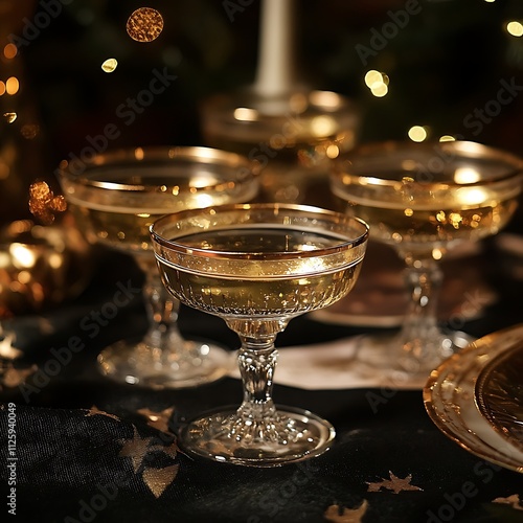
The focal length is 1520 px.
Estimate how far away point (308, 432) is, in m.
0.704
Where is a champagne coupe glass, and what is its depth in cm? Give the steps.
Position in the image: (257, 308)
Edges: (255, 464), (259, 203)
Apparent size = √((259 − 255)² + (464 − 203)²) = 261 px
Actual size ≈ 11.8 cm
Depth = focal length × actual size / apparent size = 1520 × 11.8 / 261 = 68.7 cm
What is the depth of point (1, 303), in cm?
84.4
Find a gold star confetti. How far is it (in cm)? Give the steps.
Position in the image: (393, 484)
Edges: (368, 485), (422, 489)
Apparent size = √((422 − 368)² + (489 − 485)²) = 54 px
Actual size ≈ 2.3 cm
Depth = focal length × actual size / apparent size = 1520 × 2.3 / 54 = 64.7 cm
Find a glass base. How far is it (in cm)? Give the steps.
Position in the image: (257, 437)
Edges: (178, 439), (335, 433)
Apparent size = √((335 − 178)² + (439 − 433)²) = 157 px
Actual size ≈ 7.2 cm
Depth = focal length × actual size / apparent size = 1520 × 7.2 / 157 = 69.7 cm
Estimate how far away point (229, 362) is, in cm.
79.9
